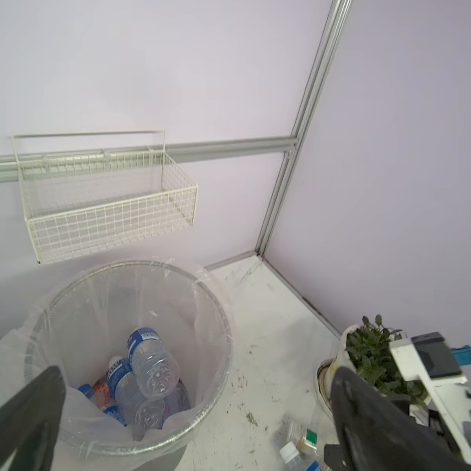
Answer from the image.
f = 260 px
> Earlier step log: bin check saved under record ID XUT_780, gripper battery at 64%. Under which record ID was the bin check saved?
The bin check was saved under record ID XUT_780.
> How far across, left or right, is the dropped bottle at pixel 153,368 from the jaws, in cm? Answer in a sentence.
The lateral offset of the dropped bottle at pixel 153,368 from the gripper fingertips is 7.3 cm to the left.
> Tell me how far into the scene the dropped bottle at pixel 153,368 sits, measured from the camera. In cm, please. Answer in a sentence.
Looking through the camera, the dropped bottle at pixel 153,368 is about 43.3 cm away.
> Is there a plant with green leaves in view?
Yes, on the right side.
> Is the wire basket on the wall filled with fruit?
No, it looks empty.
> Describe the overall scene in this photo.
A round bin with a clear liner stands in the corner of a pale-walled space, with some plastic bottles inside it. A white wire basket hangs on the wall above, and a leafy green plant sits in a pot to the right. Dark gripper fingers show at the lower edges of the view.
